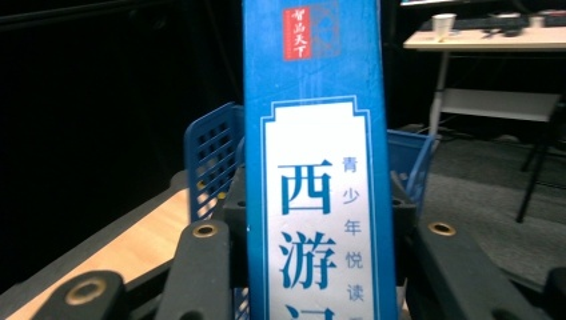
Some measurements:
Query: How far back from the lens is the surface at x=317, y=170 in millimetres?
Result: 69
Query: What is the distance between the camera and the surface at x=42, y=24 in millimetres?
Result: 1023
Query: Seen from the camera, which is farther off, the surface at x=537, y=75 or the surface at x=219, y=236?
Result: surface at x=537, y=75
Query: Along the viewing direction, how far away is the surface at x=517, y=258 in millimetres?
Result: 1142
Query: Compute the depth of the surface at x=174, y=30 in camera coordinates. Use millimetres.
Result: 1388
